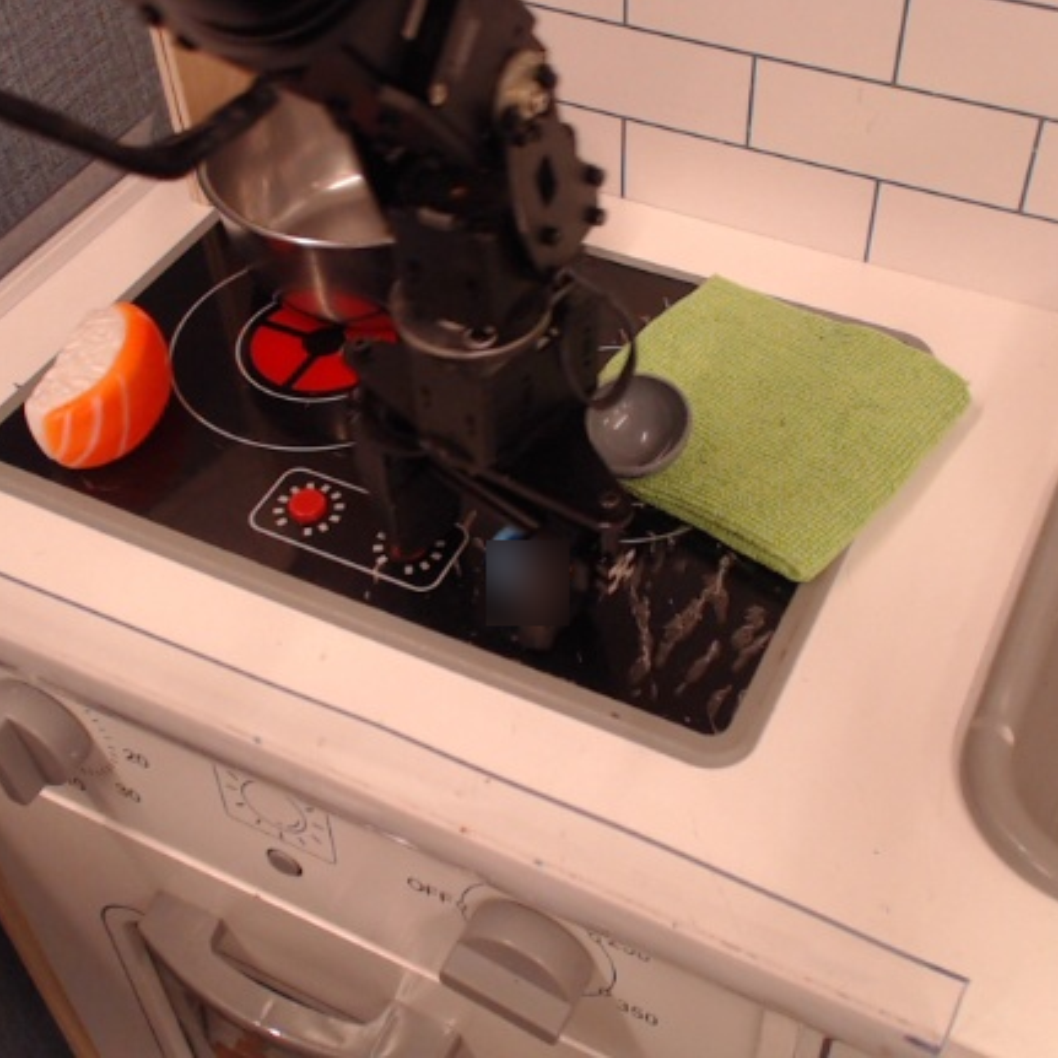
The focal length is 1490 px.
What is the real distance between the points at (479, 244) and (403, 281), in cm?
3.0
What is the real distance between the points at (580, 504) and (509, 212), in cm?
8.5
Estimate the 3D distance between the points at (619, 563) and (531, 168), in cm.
11.6
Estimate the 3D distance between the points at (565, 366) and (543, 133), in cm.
8.3
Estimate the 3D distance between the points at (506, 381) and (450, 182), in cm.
5.6
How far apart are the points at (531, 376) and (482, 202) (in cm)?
5.9
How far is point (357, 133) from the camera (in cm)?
33.8
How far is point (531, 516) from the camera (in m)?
0.407
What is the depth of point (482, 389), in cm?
37.4
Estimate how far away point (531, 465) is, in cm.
39.4
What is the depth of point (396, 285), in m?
0.376
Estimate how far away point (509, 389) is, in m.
0.382
